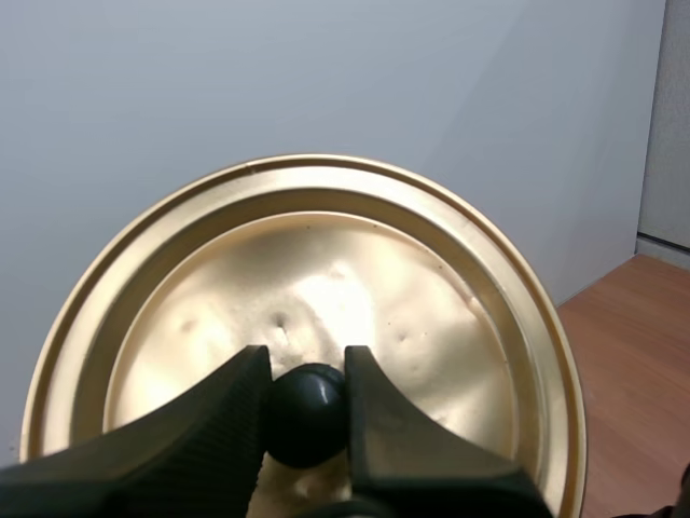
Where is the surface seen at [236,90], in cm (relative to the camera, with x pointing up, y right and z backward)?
(13.1, -9.1, -32.7)

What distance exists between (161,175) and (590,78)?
20.44 inches

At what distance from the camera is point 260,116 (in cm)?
34.4

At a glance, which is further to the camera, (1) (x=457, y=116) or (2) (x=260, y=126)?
(1) (x=457, y=116)

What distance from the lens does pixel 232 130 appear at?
338 millimetres

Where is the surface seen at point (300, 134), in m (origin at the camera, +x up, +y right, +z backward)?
(0.109, -0.046, -0.368)

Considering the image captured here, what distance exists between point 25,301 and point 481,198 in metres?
0.46

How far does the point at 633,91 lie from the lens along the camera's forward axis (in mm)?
579

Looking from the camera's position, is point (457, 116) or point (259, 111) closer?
point (259, 111)

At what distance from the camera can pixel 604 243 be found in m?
0.68

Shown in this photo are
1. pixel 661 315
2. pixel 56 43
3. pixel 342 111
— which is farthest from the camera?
pixel 661 315

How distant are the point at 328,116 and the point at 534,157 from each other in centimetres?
29.5

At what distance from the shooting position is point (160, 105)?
304 millimetres

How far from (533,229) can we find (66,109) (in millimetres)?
539

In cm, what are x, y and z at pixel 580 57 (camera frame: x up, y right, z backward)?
(24.4, 27.7, -50.5)

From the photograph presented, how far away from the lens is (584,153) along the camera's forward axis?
0.57 metres

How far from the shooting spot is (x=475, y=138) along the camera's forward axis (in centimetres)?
47.2

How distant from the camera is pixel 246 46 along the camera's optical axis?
1.042 ft

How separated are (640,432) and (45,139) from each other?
0.66 m

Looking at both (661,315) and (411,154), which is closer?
(411,154)

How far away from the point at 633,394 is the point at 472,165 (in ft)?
1.19

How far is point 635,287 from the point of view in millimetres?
685

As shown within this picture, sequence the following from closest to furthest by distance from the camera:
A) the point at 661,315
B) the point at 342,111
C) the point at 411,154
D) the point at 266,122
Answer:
the point at 266,122 → the point at 342,111 → the point at 411,154 → the point at 661,315
